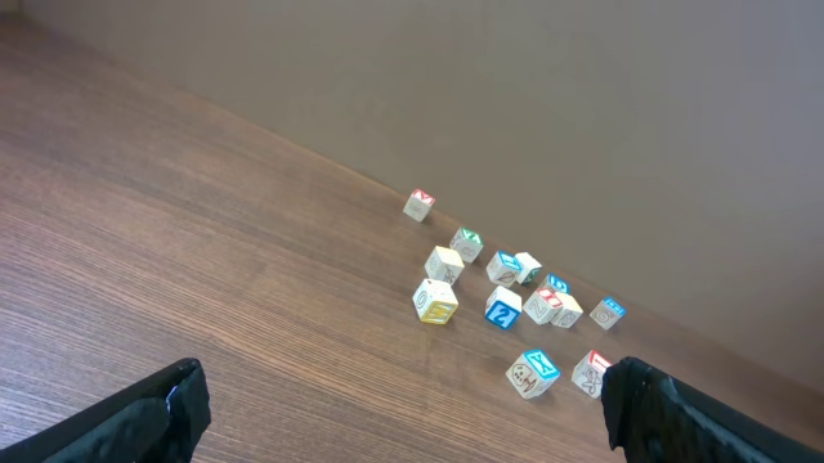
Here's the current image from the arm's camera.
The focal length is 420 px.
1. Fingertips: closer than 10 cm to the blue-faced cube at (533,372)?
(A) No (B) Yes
(A)
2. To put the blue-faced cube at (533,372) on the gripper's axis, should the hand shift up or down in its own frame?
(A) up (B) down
(B)
